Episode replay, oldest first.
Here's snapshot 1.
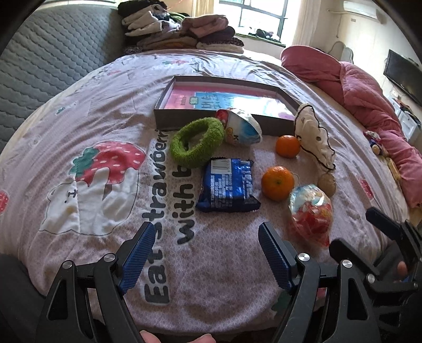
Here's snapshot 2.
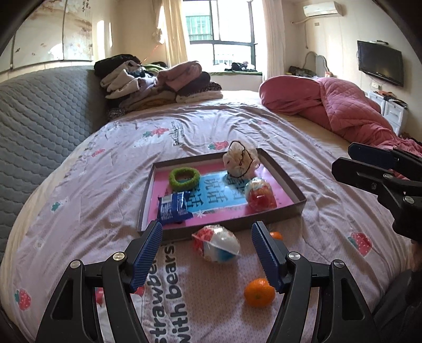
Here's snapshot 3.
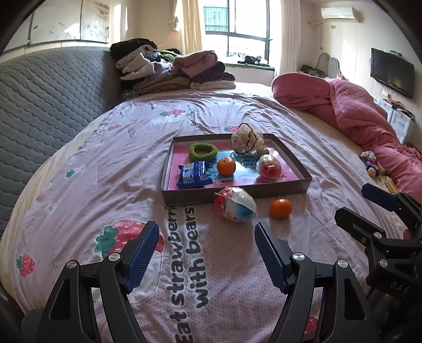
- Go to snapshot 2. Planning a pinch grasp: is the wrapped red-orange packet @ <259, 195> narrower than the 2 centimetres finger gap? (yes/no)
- no
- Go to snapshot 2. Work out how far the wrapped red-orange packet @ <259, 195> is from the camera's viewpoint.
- Around 26.3 centimetres.
